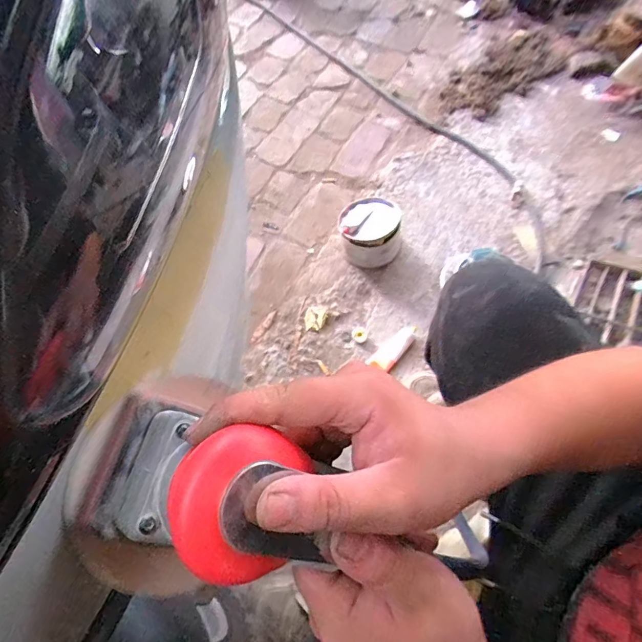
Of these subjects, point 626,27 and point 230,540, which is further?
point 626,27

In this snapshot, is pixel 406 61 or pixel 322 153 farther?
pixel 406 61

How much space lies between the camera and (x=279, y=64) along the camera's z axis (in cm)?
145.3

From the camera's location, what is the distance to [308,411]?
19.5 centimetres

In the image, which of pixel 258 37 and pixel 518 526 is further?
pixel 258 37

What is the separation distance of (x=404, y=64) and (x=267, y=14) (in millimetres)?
567

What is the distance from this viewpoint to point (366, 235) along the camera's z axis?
105.5cm

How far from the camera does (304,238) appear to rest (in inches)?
44.59

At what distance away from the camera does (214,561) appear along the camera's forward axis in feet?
0.55

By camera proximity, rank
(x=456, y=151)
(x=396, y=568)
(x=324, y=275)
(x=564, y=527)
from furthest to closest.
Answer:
(x=456, y=151) > (x=324, y=275) > (x=564, y=527) > (x=396, y=568)

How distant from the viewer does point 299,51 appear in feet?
4.88

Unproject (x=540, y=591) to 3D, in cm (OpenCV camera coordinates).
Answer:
(20.6, 25.3, 38.5)

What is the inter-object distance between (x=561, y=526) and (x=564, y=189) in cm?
103.9

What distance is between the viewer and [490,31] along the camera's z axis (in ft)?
4.64

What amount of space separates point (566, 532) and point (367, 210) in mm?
816

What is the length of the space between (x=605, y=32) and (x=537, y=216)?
2.511 ft

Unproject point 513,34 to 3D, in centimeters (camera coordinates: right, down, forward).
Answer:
(66.9, -99.8, 142.9)

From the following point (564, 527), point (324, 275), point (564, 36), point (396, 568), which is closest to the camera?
point (396, 568)

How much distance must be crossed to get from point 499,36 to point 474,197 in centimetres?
72.9

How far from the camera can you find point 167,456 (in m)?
0.20

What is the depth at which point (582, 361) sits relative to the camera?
32.3cm

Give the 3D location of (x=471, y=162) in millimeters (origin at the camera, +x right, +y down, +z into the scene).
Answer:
(443, -467, 1206)

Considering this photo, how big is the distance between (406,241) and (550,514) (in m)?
0.80
